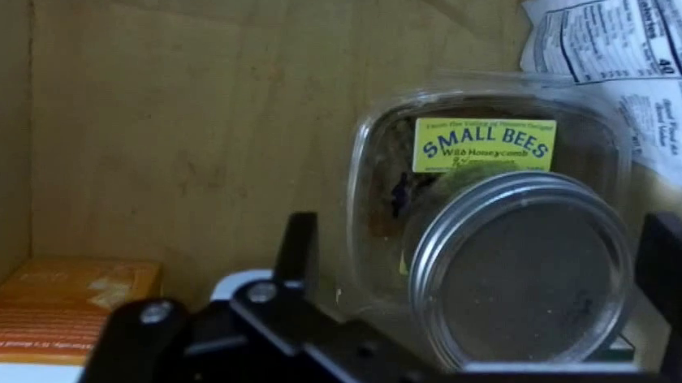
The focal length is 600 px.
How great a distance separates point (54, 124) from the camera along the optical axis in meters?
0.305

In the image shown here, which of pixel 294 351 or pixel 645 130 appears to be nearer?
pixel 294 351

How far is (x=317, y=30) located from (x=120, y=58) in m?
0.100

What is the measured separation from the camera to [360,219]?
27.8 cm

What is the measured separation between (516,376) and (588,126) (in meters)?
0.214

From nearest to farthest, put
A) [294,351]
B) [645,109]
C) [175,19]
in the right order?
[294,351]
[645,109]
[175,19]

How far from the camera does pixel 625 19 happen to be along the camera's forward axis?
23.8 centimetres

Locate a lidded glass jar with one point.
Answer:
(521, 270)

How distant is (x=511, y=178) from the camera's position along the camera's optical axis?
233 mm

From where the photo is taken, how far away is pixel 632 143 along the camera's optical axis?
0.282 m

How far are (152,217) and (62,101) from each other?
0.242 ft

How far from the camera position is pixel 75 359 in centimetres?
23.6

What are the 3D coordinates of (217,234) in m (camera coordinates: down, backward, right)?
(0.023, -0.330, -0.068)

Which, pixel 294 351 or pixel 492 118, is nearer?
pixel 294 351

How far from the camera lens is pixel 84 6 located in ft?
0.953

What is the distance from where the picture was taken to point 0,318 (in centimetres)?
25.9

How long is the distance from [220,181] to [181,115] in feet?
0.132

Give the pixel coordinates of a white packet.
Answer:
(611, 36)

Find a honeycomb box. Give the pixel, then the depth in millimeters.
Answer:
[489, 101], 270 millimeters

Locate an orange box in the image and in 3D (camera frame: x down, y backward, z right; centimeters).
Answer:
(51, 296), at (4.8, -28.2, -13.3)

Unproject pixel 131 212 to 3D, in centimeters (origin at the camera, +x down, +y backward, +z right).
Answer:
(1.1, -32.2, -11.1)
